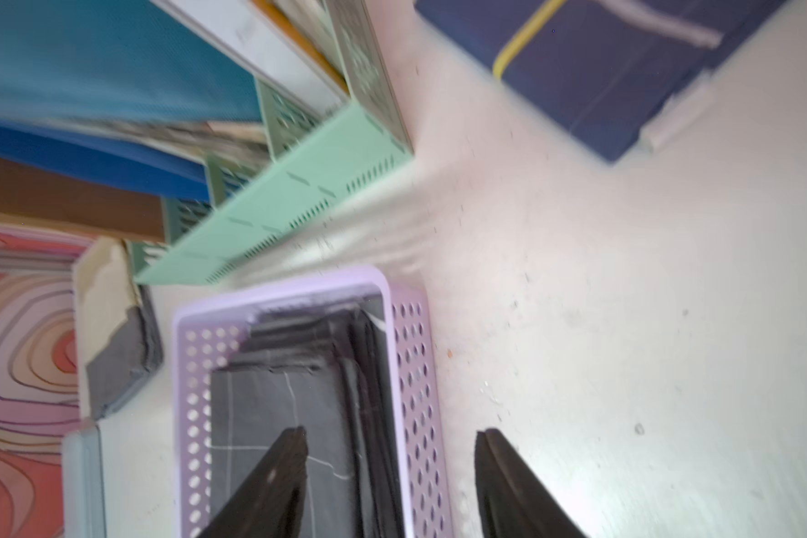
[request] Compute the distance along the gripper's forward axis from the finger tips to the basket at pixel (415, 360).
[reply] 11.7 centimetres
[request] What lateral offset do the fingertips have to make up to be aligned with the basket at pixel (415, 360)?
[reply] right by 1.0 centimetres
